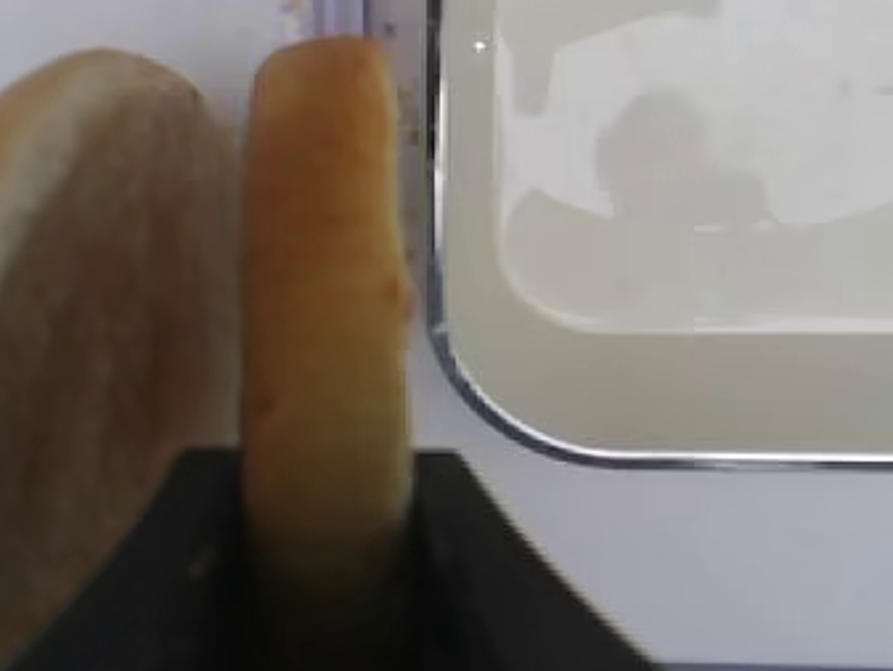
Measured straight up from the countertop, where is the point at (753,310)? 0 millimetres
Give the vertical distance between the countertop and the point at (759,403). 17 millimetres
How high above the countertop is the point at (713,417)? 20 millimetres
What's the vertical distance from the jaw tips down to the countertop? 99 millimetres
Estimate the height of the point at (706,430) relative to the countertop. 23 millimetres
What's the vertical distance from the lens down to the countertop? 198 millimetres
